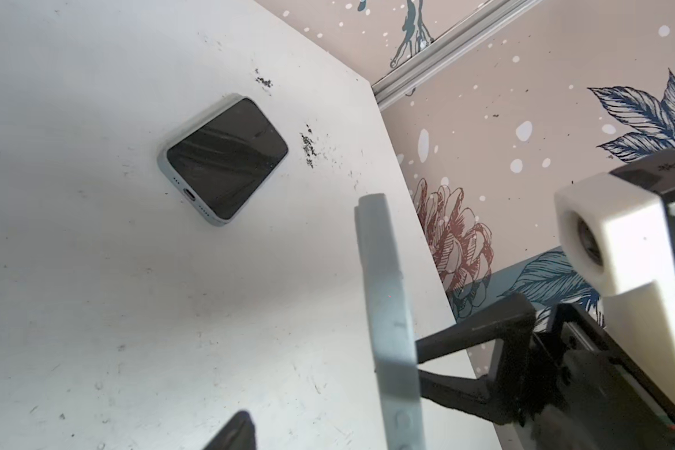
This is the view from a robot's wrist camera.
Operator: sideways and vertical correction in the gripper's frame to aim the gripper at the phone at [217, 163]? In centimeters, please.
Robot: left: 15.6 cm, then down: 3.7 cm
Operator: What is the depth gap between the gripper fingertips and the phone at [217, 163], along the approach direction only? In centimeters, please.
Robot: 26.2 cm
